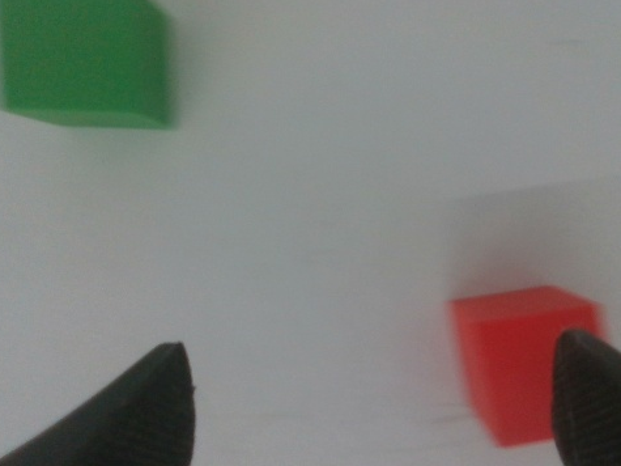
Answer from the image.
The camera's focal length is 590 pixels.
Prompt: On a centred gripper, which side is a bumper pad against the red cube at <511, 323> least needed, left or right?
Response: left

Prompt: If the photo were rotated 180 degrees, would the red cube at <511, 323> be to the left or right of the green cube at <81, 66>?
Response: left

Prompt: A puck slides from the green cube at <81, 66> horizontally toward the left border of the image. Will it go over the image's central vertical line?
Response: no

